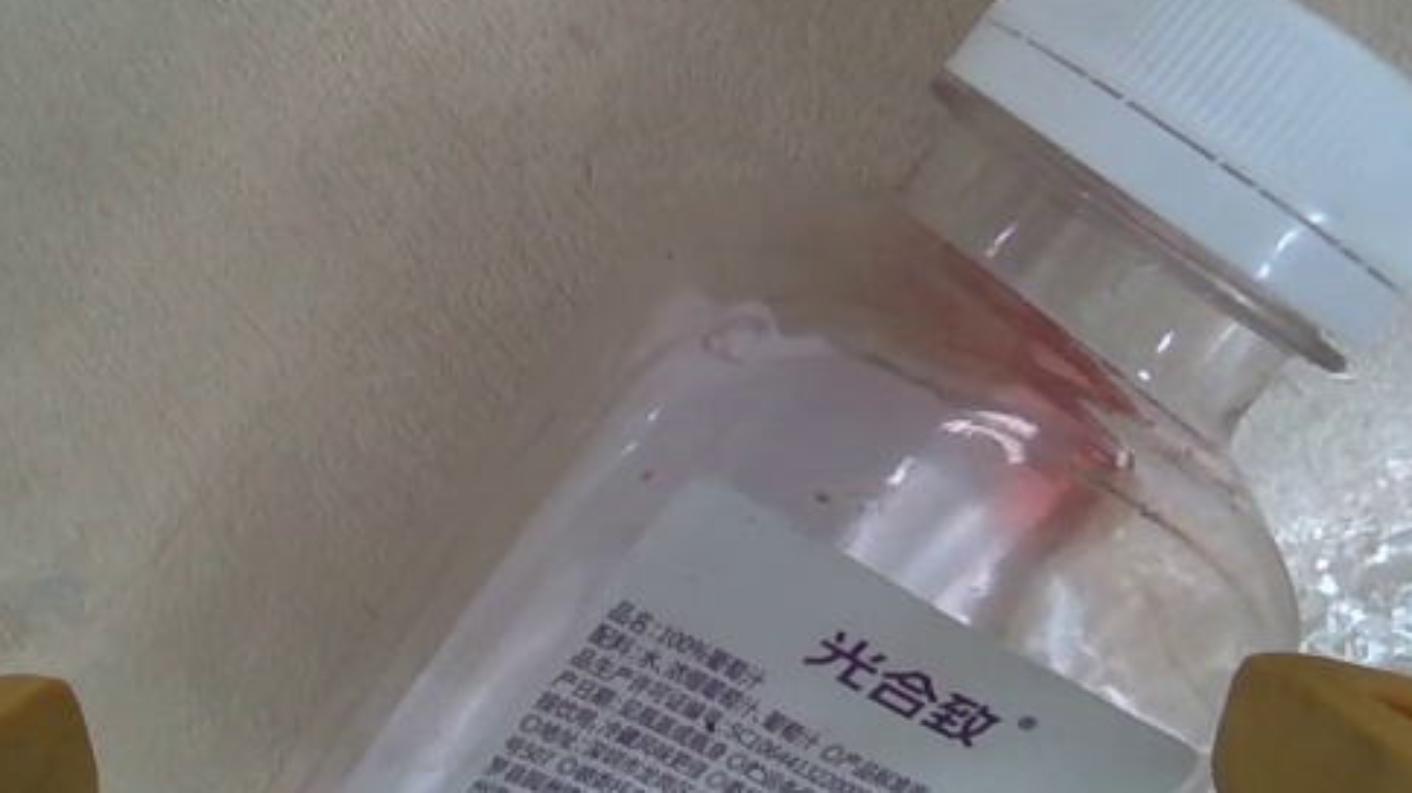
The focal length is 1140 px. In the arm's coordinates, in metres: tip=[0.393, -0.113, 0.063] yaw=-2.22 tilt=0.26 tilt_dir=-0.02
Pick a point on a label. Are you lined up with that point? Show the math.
Label: at (792, 788)
Where the gripper would land: (648, 691)
Offset right in the picture ≈ 0.012 m
Offset up in the picture ≈ -0.008 m
Picture right, in the arm's axes = (cos(yaw), sin(yaw)) = (cos(-2.22), sin(-2.22)) = (-0.605, -0.797)
Picture up, in the arm's axes = (-sin(yaw), cos(yaw)) = (0.797, -0.605)
Move = offset right × picture right + offset up × picture up = 0.012 × (-0.605, -0.797) + (-0.008) × (0.797, -0.605) = (-0.014, -0.005) m
Goal = tip + move = (0.393, -0.113) + (-0.014, -0.005) = (0.379, -0.118) m
Distance to move = √((-0.014)² + (-0.005)²) = 0.015 m
Lined up (within 0.02 m)? 0.015 < 0.02, so yes
